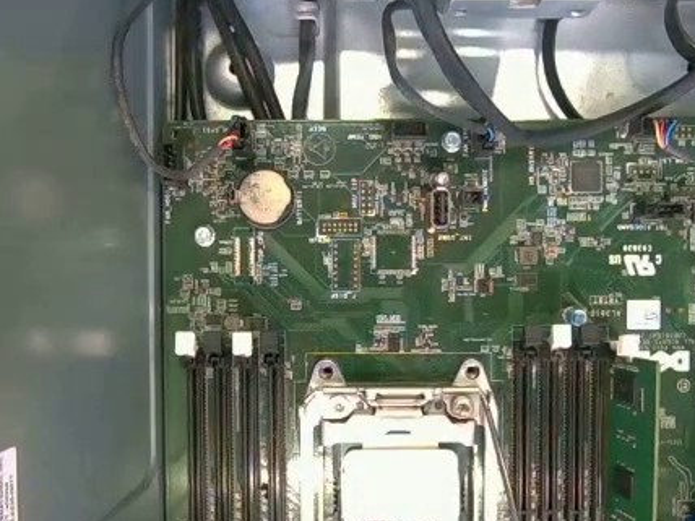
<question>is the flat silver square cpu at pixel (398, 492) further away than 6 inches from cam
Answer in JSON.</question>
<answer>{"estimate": true}</answer>
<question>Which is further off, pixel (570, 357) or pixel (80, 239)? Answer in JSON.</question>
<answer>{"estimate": "pixel (570, 357)"}</answer>
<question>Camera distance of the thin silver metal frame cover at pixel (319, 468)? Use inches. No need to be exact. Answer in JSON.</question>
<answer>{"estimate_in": 9}</answer>
